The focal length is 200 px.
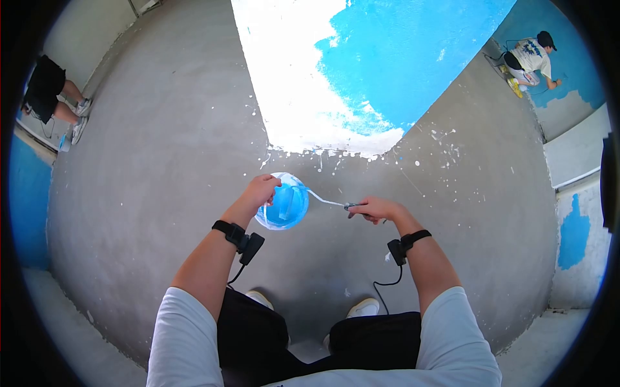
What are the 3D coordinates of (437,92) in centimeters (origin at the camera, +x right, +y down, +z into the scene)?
(31.7, -23.3, 39.3)

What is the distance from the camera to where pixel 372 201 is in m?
0.53

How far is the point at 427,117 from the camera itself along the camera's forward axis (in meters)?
0.89

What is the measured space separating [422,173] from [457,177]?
0.23 m

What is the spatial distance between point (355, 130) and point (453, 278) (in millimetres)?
519

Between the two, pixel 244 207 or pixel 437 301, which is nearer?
pixel 437 301

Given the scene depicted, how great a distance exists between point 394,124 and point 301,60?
1.174 ft

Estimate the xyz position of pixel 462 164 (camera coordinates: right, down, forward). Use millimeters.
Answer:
(785, -99, 825)

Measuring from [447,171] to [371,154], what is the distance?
420 millimetres

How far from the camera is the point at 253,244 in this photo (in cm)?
37.1

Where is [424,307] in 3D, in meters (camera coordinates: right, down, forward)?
(0.211, 0.236, 0.281)

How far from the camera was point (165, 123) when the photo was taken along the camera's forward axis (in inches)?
29.83

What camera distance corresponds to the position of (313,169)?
0.77 m

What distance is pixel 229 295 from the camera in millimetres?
376

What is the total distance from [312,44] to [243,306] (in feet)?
2.00

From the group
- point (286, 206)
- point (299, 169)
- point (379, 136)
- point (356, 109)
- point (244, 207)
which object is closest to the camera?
point (244, 207)

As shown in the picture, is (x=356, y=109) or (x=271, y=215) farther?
(x=271, y=215)

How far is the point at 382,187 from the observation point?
0.77 m

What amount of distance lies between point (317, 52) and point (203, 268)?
0.44 meters

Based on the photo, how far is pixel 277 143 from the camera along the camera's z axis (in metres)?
0.75

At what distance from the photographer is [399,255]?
1.428ft

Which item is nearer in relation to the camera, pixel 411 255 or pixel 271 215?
pixel 411 255

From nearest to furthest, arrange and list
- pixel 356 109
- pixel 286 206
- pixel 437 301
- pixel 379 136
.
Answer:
1. pixel 437 301
2. pixel 356 109
3. pixel 286 206
4. pixel 379 136
